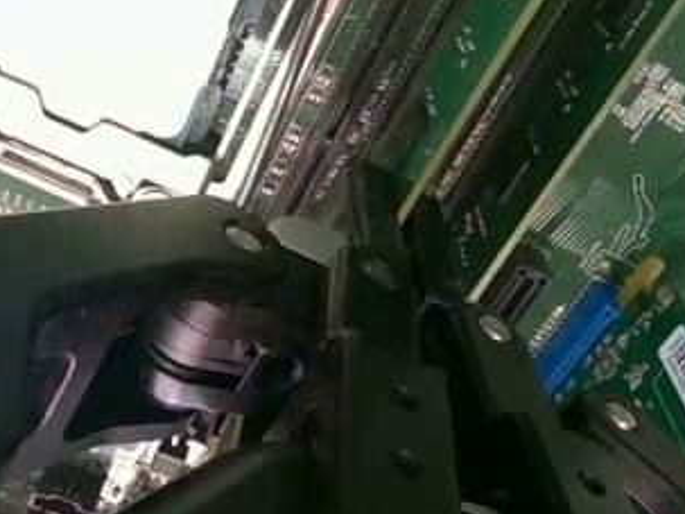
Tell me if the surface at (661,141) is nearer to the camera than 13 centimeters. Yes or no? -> No.
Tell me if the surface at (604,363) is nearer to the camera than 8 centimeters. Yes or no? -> No.
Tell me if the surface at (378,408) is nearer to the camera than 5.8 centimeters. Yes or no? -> No.
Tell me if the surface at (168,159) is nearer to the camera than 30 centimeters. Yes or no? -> Yes.
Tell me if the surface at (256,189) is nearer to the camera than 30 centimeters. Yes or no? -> Yes.
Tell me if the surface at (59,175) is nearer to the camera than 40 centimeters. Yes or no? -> Yes.
